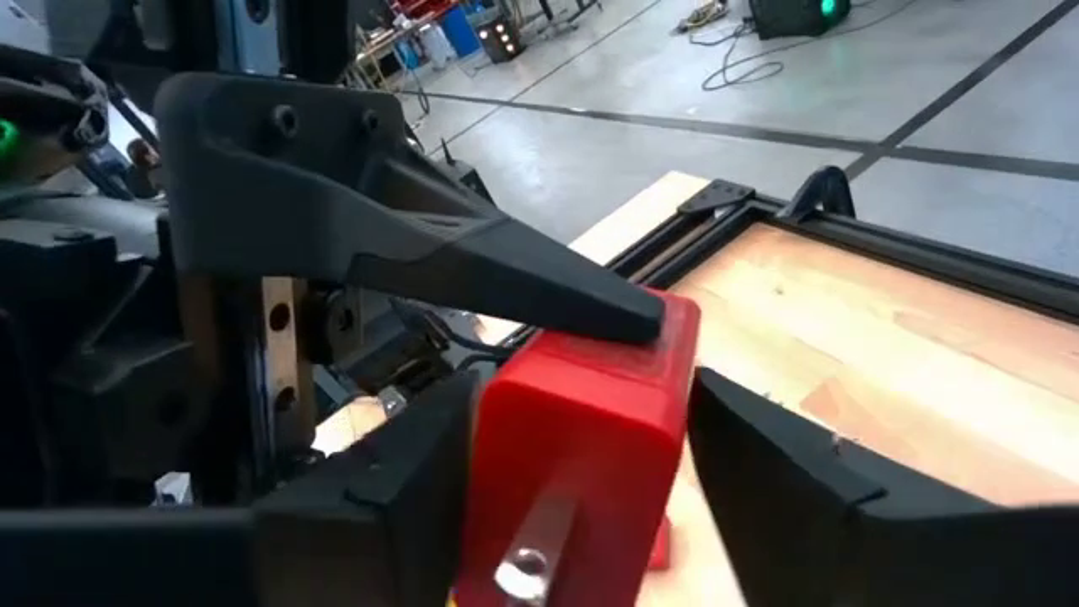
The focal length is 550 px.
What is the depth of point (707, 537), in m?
0.342
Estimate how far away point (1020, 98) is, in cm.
180.3
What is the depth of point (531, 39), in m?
5.895
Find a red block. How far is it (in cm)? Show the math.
Pixel: (582, 405)
Endpoints: (474, 438), (676, 464)
Apparent span = sqrt((676 - 474)^2 + (464 - 438)^2) = 204 px
Physical span ≈ 2.8 cm
Distance = focal length * physical span / apparent span = 550 * 2.8 / 204 = 7.5 cm
